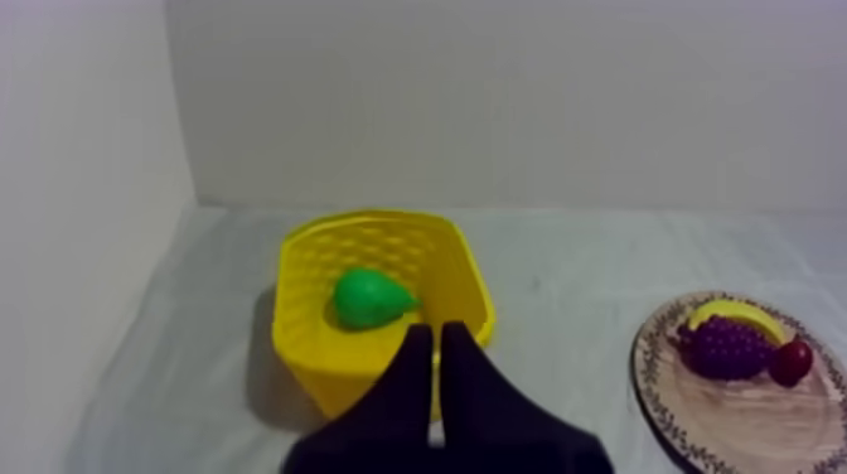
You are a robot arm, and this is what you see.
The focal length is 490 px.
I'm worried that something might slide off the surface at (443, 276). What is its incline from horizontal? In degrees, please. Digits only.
78

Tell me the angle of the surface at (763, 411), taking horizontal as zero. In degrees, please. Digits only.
1

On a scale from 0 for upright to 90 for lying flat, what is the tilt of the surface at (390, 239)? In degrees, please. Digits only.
4

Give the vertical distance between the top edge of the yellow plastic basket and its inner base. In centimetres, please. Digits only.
11.1

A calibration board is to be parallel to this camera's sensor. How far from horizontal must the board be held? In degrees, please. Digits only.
56

